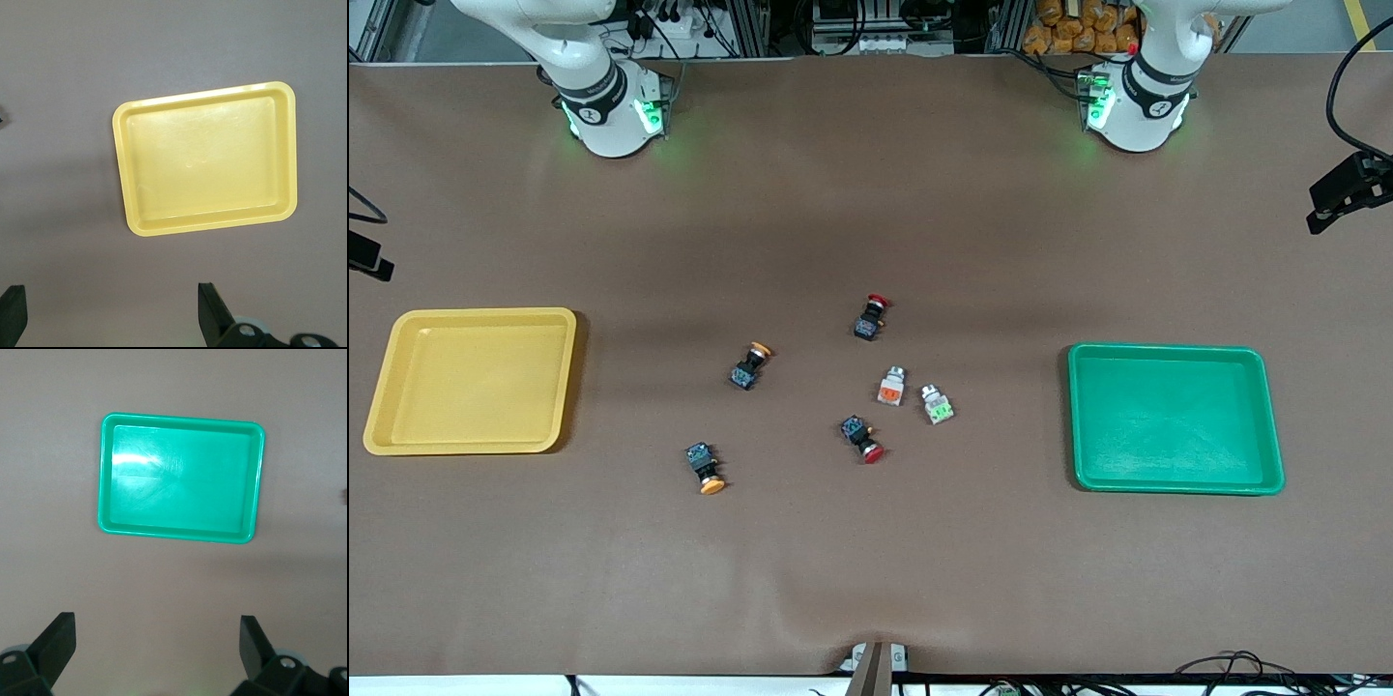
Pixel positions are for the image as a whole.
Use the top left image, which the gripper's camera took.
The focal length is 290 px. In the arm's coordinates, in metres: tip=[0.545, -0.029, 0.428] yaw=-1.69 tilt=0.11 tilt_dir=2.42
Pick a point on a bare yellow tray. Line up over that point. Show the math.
Bare yellow tray: at (122, 173)
Going straight down, the gripper lands at: (136, 169)
Gap right in the picture ~ -0.029 m
Gap up in the picture ~ -0.005 m
Picture right, in the arm's axes = (cos(yaw), sin(yaw)) = (cos(-1.69), sin(-1.69)) = (-0.119, -0.993)
Picture up, in the arm's axes = (-sin(yaw), cos(yaw)) = (0.993, -0.119)
Move = gap right * picture right + gap up * picture up = -0.029 * (-0.119, -0.993) + (-0.005) * (0.993, -0.119) = (-0.002, 0.029) m
Target = tip + move = (0.545, -0.029) + (-0.002, 0.029) = (0.543, 0.000) m
Distance to move = sqrt((-0.002)**2 + 0.029**2) = 0.029 m
Already lined up (within 0.02 m)? 0.029 >= 0.02, so no
